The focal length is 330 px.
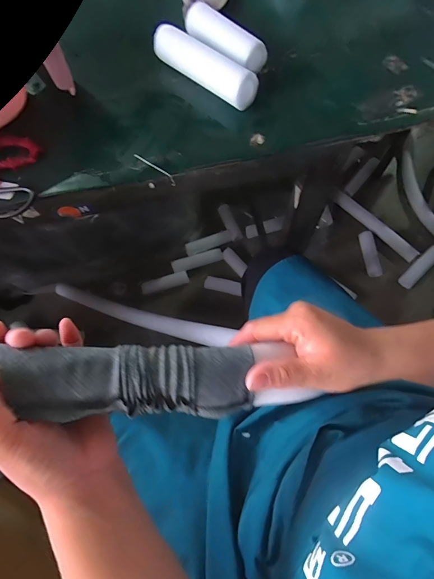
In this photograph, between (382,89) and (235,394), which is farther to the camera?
(382,89)

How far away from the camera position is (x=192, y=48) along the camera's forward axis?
449mm

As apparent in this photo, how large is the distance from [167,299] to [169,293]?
0.028 m

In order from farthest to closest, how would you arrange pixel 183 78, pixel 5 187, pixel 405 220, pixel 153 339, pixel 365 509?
pixel 405 220, pixel 153 339, pixel 183 78, pixel 5 187, pixel 365 509

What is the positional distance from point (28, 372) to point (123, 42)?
0.542m

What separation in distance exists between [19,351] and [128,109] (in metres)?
0.391

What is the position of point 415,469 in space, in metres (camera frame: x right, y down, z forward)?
(0.126, 0.115, 0.207)

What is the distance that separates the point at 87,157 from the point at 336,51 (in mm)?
397

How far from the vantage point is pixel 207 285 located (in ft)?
3.588

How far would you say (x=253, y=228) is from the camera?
1.140 m

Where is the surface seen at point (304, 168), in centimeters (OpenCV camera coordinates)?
(13.0, -18.1, 48.6)

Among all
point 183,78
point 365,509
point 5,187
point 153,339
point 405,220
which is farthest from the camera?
point 405,220

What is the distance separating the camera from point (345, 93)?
18.15 inches

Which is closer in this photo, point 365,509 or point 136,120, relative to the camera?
point 365,509

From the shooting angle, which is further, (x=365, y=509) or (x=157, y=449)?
(x=157, y=449)

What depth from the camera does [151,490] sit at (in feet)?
1.329

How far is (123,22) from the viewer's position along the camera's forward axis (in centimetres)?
53.2

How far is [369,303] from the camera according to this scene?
1.099 metres

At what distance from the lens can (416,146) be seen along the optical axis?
1.248 m

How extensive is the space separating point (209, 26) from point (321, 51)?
6.61 inches

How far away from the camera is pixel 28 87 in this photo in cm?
47.9

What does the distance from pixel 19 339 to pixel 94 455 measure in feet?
0.304

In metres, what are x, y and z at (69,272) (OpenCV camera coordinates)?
(-0.508, -0.059, 1.118)
